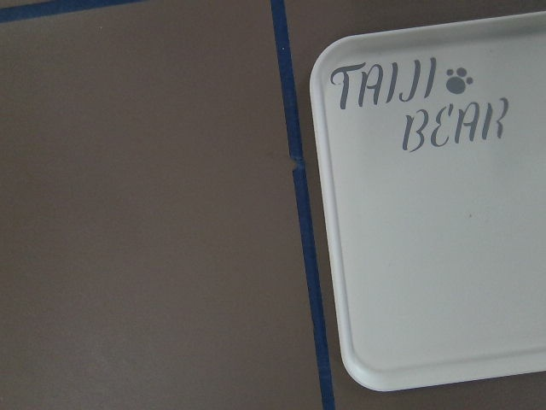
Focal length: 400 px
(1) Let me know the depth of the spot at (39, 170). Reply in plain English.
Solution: Measured from the camera, the spot at (39, 170) is 304 millimetres away.
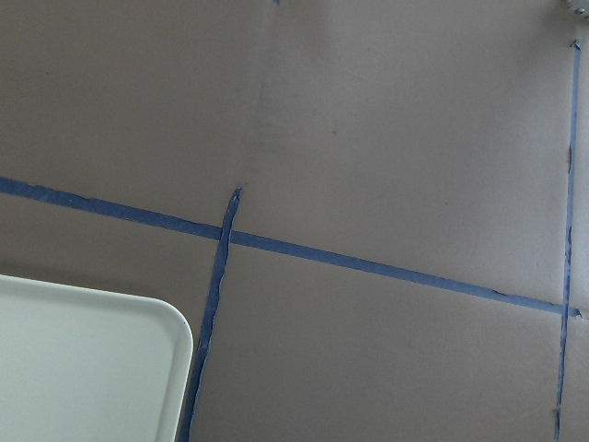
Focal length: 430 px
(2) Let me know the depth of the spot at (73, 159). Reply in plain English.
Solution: Measured from the camera, the spot at (73, 159) is 293 millimetres away.
